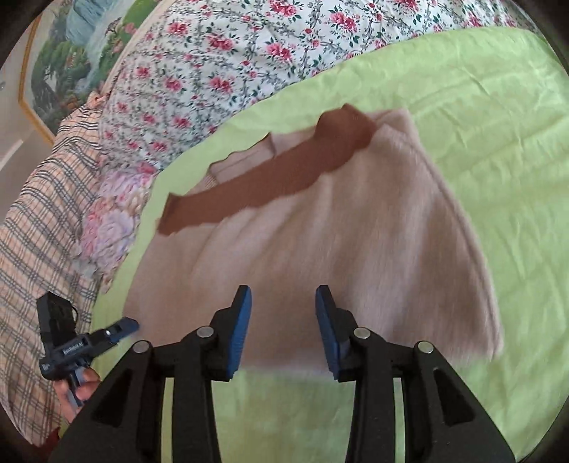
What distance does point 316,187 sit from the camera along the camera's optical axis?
211mm

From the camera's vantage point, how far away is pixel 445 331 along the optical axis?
0.08 meters

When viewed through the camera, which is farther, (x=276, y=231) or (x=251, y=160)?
(x=251, y=160)

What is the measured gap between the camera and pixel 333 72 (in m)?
0.29

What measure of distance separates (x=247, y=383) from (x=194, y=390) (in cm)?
12.9

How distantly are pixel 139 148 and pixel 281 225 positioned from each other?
59.9cm

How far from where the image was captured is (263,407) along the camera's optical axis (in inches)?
5.24

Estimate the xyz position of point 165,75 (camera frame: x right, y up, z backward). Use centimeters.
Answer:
(-25.9, 36.0, -33.8)

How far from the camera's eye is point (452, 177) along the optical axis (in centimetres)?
13.8

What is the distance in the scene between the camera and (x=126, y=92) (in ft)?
1.22

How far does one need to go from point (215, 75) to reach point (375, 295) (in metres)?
0.48

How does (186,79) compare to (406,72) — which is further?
(186,79)

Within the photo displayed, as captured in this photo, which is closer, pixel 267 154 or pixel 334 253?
pixel 334 253

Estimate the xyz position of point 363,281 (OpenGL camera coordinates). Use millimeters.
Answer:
(48, -25, -124)

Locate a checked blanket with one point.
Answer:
(38,221)

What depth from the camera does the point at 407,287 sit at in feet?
0.36

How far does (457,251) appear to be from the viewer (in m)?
0.10

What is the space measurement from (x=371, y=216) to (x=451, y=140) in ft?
0.42
